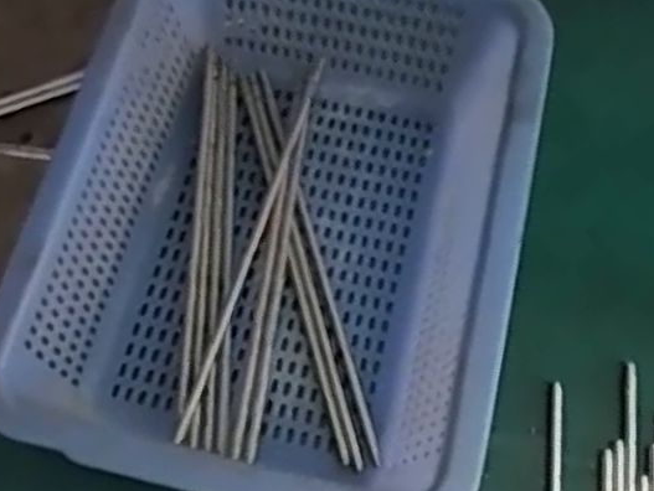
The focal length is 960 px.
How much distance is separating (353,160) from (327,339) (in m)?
0.113

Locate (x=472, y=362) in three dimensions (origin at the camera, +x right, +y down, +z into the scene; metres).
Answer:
(0.065, 0.053, 0.441)

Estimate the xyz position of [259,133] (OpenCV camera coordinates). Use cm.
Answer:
(-4.1, -6.8, 58.0)

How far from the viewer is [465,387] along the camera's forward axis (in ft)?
1.431

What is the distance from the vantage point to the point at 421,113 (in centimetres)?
59.3

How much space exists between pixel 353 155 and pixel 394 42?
2.78 inches

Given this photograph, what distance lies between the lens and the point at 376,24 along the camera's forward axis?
1.814ft

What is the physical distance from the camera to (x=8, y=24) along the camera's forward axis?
55.5 cm

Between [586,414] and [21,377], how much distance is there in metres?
0.293

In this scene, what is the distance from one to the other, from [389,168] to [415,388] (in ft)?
0.445

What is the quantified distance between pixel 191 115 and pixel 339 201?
10.4 cm

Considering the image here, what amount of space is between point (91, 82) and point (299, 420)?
208 mm

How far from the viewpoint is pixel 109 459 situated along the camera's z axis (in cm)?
41.9

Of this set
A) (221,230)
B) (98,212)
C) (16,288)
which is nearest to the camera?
(16,288)

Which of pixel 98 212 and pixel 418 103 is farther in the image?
pixel 418 103

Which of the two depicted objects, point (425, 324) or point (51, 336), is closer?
point (51, 336)

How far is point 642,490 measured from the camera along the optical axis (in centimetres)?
50.8

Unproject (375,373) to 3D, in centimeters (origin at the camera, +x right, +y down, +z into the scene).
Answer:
(2.6, 7.0, 52.9)

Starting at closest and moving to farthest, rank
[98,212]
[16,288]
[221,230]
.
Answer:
[16,288] < [98,212] < [221,230]

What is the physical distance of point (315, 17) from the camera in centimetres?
55.9

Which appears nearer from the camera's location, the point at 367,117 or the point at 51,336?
the point at 51,336

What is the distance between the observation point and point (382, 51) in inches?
22.40

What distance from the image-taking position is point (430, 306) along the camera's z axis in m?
0.536
